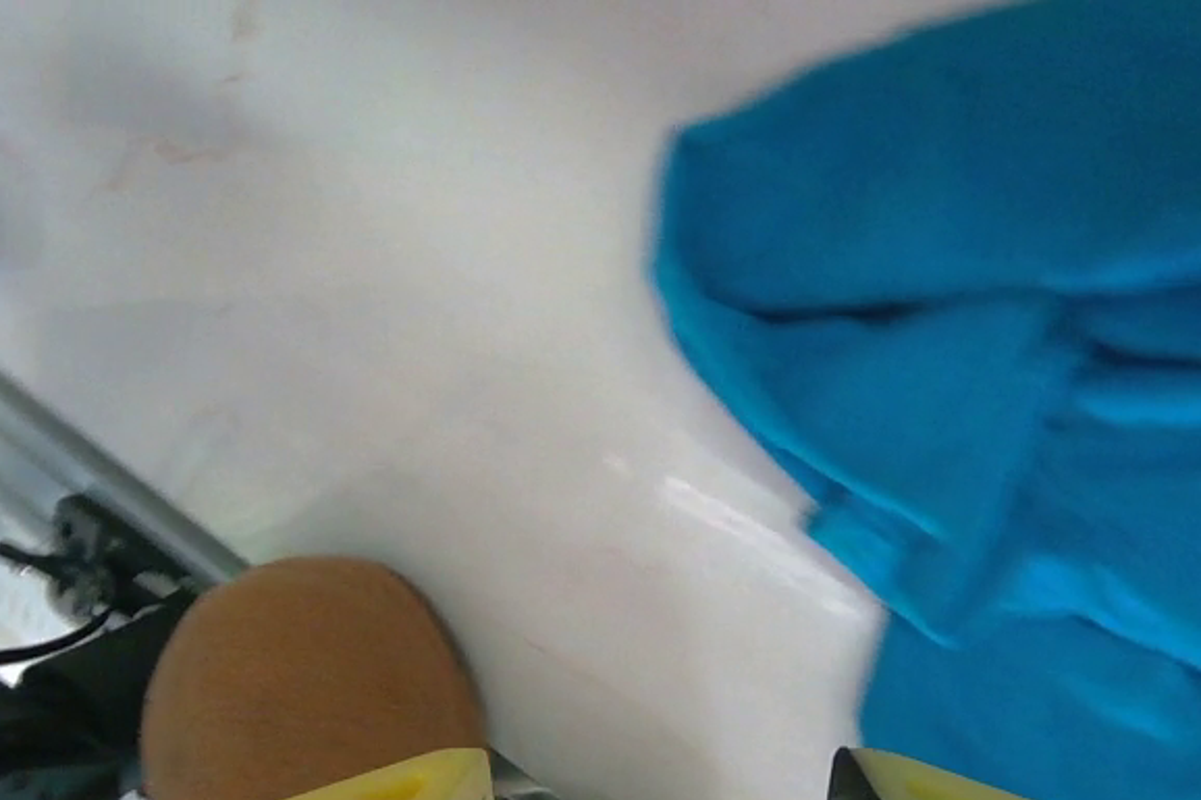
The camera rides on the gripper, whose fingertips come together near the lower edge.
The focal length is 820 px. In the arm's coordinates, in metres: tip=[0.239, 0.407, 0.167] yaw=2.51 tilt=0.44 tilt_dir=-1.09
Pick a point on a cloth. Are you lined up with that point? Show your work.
Cloth: at (992, 271)
Where the gripper would land: (863, 502)
Offset right in the picture ≈ 0.025 m
Offset up in the picture ≈ 0.058 m
Picture right, in the arm's axes = (cos(yaw), sin(yaw)) = (cos(2.51), sin(2.51)) = (-0.807, 0.590)
Picture up, in the arm's axes = (-sin(yaw), cos(yaw)) = (-0.590, -0.807)
Move = offset right * picture right + offset up * picture up = 0.025 * (-0.807, 0.590) + 0.058 * (-0.590, -0.807) = (-0.054, -0.032) m
Target = tip + move = (0.239, 0.407) + (-0.054, -0.032) = (0.185, 0.375) m
Distance to move = sqrt((-0.054)^2 + (-0.032)^2) = 0.063 m
Lined up (within 0.02 m)? 0.063 >= 0.02, so no
